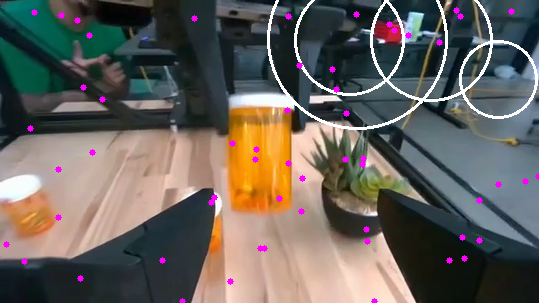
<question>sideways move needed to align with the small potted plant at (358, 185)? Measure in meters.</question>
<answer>0.09 meters to the right</answer>
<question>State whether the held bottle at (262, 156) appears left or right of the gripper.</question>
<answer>left</answer>
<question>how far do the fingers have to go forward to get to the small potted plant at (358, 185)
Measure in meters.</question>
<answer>0.21 meters</answer>
